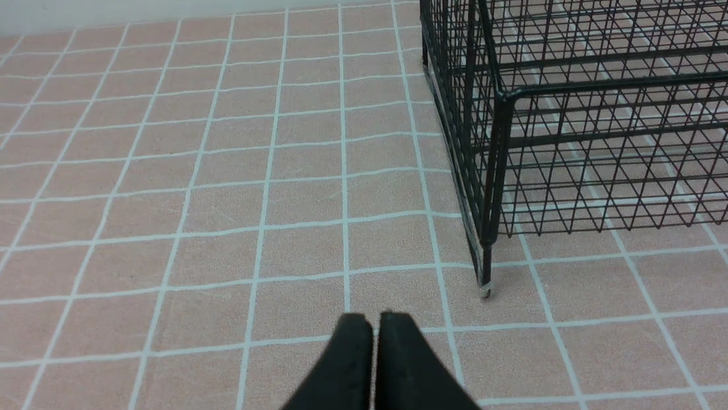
Prompt: Which sits in front relative to the camera, the surface at (411, 284) or the surface at (291, 49)? Use a full sentence.
Response: Depth-wise, of the surface at (411, 284) and the surface at (291, 49), the nearer is the surface at (411, 284).

Prompt: Which sits in front relative to the camera, the surface at (385, 238) or the surface at (229, 132)? Use a full sentence.
Response: Depth-wise, of the surface at (385, 238) and the surface at (229, 132), the nearer is the surface at (385, 238).

Prompt: Which sits in front relative to the camera, the surface at (327, 276) or the surface at (51, 393)? Use a full sentence.
Response: Depth-wise, of the surface at (327, 276) and the surface at (51, 393), the nearer is the surface at (51, 393).

Prompt: What's the camera's distance to the surface at (146, 61) in m? No need to be exact. Use a full sentence.
Response: Relative to the camera, the surface at (146, 61) sits at a depth of 0.52m.

Prompt: Checking: how far is the surface at (385, 238) from the surface at (146, 61) in m? No need to be exact. Use a full sentence.
Response: The actual distance between the surface at (385, 238) and the surface at (146, 61) is close to 0.31m.

Prompt: Compute the norm of the vector from the surface at (51, 393) to the surface at (291, 49). (Unit: m) No need to be exact. Use a full sentence.
Response: The surface at (51, 393) and the surface at (291, 49) sit about 0.35m from each other.

